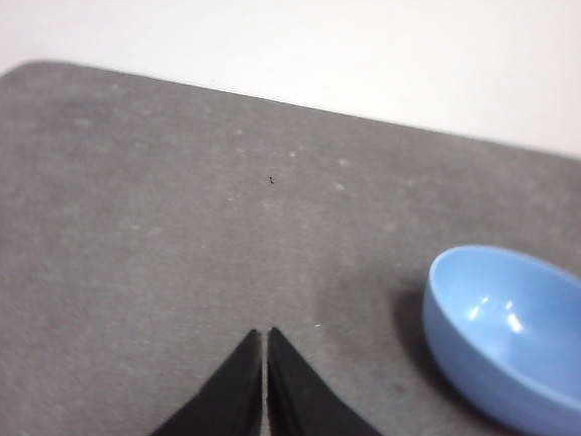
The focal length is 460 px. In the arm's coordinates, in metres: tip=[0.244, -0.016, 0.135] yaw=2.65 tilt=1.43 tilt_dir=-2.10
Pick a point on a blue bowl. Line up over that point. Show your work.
Blue bowl: at (511, 339)
Going straight down, the gripper lands: below the picture
Offset right in the picture ≈ 0.194 m
Offset up in the picture ≈ 0.149 m
Picture right, in the arm's axes = (cos(yaw), sin(yaw)) = (cos(2.65), sin(2.65)) = (-0.882, 0.472)
Picture up, in the arm's axes = (-sin(yaw), cos(yaw)) = (-0.472, -0.882)
Move = offset right · picture right + offset up · picture up = 0.194 · (-0.882, 0.472) + 0.149 · (-0.472, -0.882) = (-0.241, -0.040) m
Goal = tip + move = (0.244, -0.016) + (-0.241, -0.040) = (0.003, -0.056) m
Length of the move = √((-0.241)² + (-0.040)²) = 0.244 m
Already lined up (within 0.02 m)? 0.244 ≥ 0.02, so no
